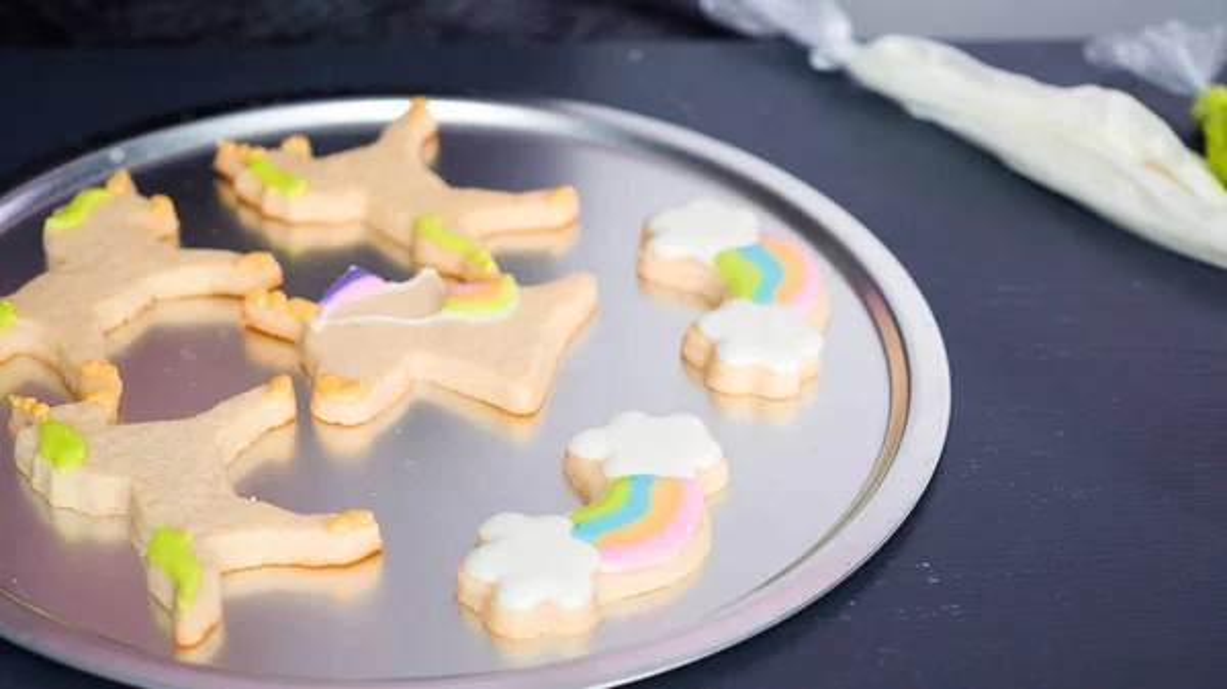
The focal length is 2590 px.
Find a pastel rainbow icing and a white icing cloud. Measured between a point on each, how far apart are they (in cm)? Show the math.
Pastel rainbow icing: at (641, 520), depth ≈ 75.2 cm
White icing cloud: at (649, 446), depth ≈ 78.1 cm
Gap in the image plane ≈ 2.0 cm
Depth gap = 78.1 - 75.2 = 2.9 cm
Straight-line distance = √(gap in the image plane² + depth gap²) = √(2.0² + 2.9²) = 3.5 cm
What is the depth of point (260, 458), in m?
0.786
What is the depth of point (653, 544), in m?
0.743
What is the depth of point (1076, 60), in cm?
102.6
